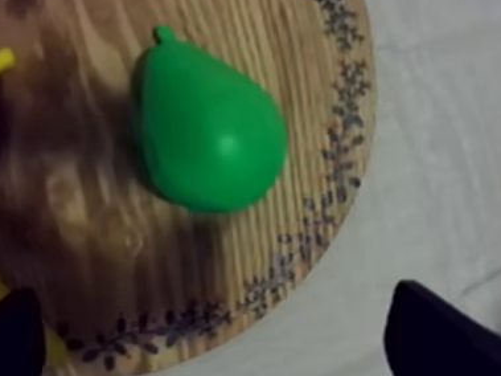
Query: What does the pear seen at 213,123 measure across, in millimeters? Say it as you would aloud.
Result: seventy-two millimetres
